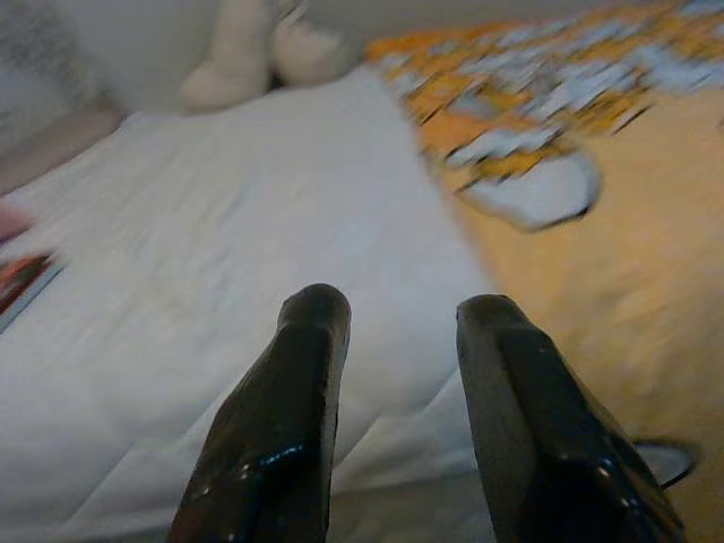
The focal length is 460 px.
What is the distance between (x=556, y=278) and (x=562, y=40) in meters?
0.85

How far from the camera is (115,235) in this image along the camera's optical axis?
606mm

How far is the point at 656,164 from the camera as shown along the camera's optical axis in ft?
1.39

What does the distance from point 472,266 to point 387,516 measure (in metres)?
0.22

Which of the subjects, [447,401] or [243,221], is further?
[243,221]

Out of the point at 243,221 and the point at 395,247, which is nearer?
the point at 395,247

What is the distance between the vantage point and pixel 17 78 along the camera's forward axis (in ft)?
3.33

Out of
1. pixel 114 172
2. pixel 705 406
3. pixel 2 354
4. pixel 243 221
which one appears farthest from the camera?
pixel 114 172

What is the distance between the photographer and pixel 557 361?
0.225ft

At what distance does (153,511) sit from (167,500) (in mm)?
17

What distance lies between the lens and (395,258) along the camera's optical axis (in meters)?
0.43

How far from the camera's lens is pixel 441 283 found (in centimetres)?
39.4

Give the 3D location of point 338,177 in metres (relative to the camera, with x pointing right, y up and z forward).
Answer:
(-0.037, 0.129, 0.617)

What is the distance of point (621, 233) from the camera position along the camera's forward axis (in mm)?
374

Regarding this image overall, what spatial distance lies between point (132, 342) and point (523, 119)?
529mm

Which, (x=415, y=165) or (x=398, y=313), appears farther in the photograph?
(x=415, y=165)

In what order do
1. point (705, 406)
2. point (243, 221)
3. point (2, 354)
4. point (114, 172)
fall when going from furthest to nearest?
point (114, 172) → point (243, 221) → point (2, 354) → point (705, 406)

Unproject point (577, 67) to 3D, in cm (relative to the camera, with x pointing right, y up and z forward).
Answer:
(35.8, 35.1, 77.5)

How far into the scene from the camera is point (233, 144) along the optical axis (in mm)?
871

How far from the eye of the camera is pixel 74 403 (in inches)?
14.93

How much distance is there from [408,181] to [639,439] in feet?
1.16

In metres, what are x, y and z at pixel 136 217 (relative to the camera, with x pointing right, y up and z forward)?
(-0.324, 0.079, 0.644)

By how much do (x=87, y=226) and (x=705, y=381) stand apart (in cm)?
73.6
